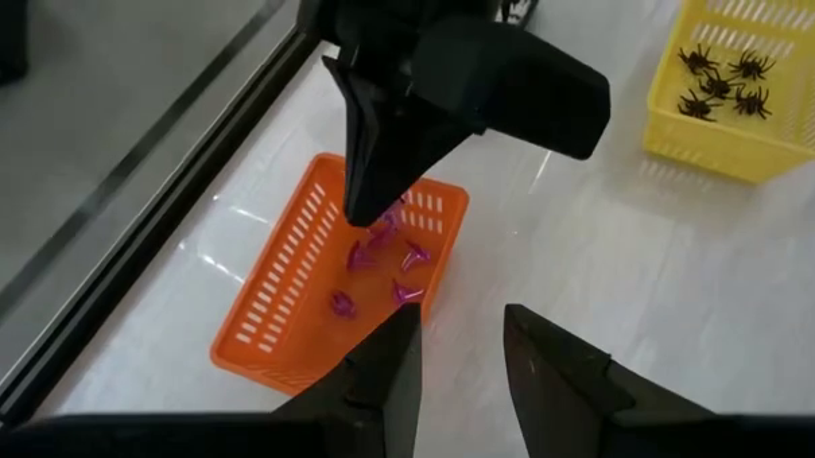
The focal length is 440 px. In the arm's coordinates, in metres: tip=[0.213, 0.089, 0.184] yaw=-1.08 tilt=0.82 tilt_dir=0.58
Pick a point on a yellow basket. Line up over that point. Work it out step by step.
Yellow basket: pixel (745, 147)
Going straight down, the gripper lands at: (470, 410)
Gap right in the picture ≈ 0.189 m
Gap up in the picture ≈ 0.155 m
Picture right, in the arm's axes = (cos(yaw), sin(yaw)) = (cos(-1.08), sin(-1.08)) = (0.471, -0.882)
Picture up, in the arm's axes = (-sin(yaw), cos(yaw)) = (0.882, 0.471)
Move = gap right × picture right + gap up × picture up = 0.189 × (0.471, -0.882) + 0.155 × (0.882, 0.471) = (0.226, -0.094) m
Target = tip + move = (0.213, 0.089) + (0.226, -0.094) = (0.439, -0.005) m
Length of the move = √(0.226² + (-0.094)²) = 0.245 m
Already lined up (within 0.02 m)? 0.245 ≥ 0.02, so no
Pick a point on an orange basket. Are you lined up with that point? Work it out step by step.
Orange basket: pixel (283, 341)
Going straight down, the gripper lands at: (470, 410)
Gap right in the picture ≈ -0.128 m
Gap up in the picture ≈ 0.047 m
Picture right, in the arm's axes = (cos(yaw), sin(yaw)) = (cos(-1.08), sin(-1.08)) = (0.471, -0.882)
Picture up, in the arm's axes = (-sin(yaw), cos(yaw)) = (0.882, 0.471)
Move = gap right × picture right + gap up × picture up = -0.128 × (0.471, -0.882) + 0.047 × (0.882, 0.471) = (-0.019, 0.135) m
Target = tip + move = (0.213, 0.089) + (-0.019, 0.135) = (0.194, 0.224) m
Length of the move = √((-0.019)² + 0.135²) = 0.136 m
Lined up (within 0.02 m)? 0.136 ≥ 0.02, so no
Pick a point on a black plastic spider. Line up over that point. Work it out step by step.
Black plastic spider: pixel (751, 66)
Going straight down, the gripper lands at: (470, 410)
Gap right in the picture ≈ 0.247 m
Gap up in the picture ≈ 0.264 m
Picture right, in the arm's axes = (cos(yaw), sin(yaw)) = (cos(-1.08), sin(-1.08)) = (0.471, -0.882)
Picture up, in the arm's axes = (-sin(yaw), cos(yaw)) = (0.882, 0.471)
Move = gap right × picture right + gap up × picture up = 0.247 × (0.471, -0.882) + 0.264 × (0.882, 0.471) = (0.349, -0.094) m
Target = tip + move = (0.213, 0.089) + (0.349, -0.094) = (0.562, -0.005) m
Length of the move = √(0.349² + (-0.094)²) = 0.361 m
Already lined up (within 0.02 m)? 0.361 ≥ 0.02, so no
